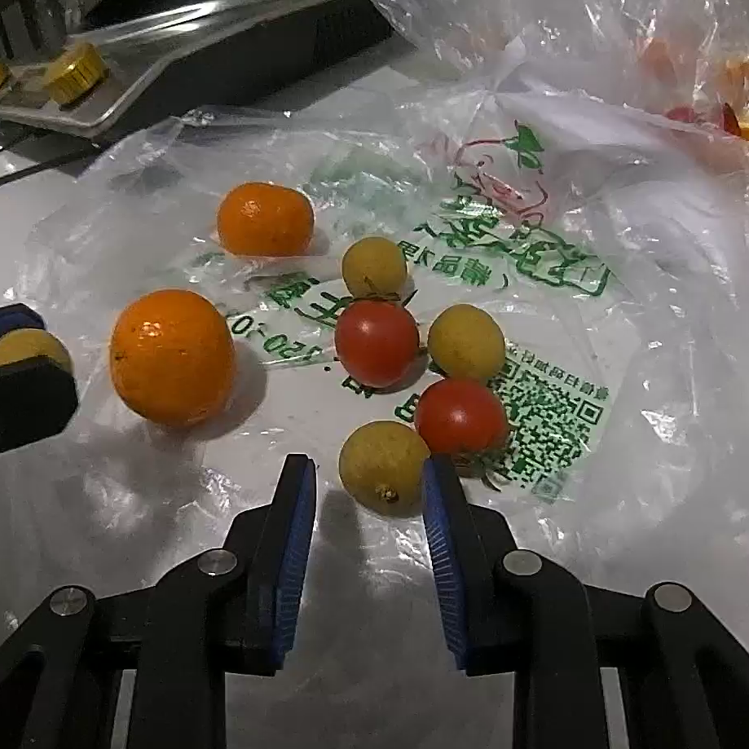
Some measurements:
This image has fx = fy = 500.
Which direction on screen, down or up, brings the rough greenish-brown round fruit at pixel (381, 459) to the tomato at pixel (376, 337)? Answer in JSON. -> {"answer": "up"}
Does the width of the tomato at pixel (376, 337) fall short of 0.012m? Answer in JSON. -> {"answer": false}
